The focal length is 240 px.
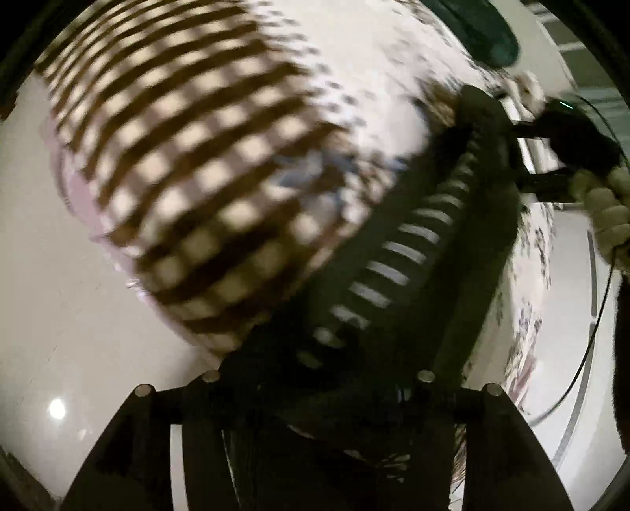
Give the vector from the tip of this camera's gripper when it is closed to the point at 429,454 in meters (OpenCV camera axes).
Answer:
(0.032, 0.017, -0.085)

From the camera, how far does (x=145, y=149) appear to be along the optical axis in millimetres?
90

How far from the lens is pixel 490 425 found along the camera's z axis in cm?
5.0

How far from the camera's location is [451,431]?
2.06 inches

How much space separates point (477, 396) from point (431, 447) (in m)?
0.035

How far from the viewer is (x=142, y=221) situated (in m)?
0.097

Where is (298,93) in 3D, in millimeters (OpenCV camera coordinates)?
(-11, -113, 126)

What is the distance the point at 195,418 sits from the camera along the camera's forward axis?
6.1cm

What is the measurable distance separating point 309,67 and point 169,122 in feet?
0.340

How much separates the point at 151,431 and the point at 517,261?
57.0 centimetres

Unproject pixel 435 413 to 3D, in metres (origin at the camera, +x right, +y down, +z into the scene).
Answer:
(0.040, 0.049, 0.062)

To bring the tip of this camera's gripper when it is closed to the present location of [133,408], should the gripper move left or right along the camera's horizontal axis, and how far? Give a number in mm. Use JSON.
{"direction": "left", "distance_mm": 67}

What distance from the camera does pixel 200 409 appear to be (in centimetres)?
6.5

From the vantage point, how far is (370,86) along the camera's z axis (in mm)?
155

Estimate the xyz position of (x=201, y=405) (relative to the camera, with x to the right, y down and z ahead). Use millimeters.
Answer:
(-40, 48, 67)

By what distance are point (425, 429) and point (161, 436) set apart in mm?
90

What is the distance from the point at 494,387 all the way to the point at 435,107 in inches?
10.91

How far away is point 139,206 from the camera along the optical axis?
0.311 ft

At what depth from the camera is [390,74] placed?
0.549 feet
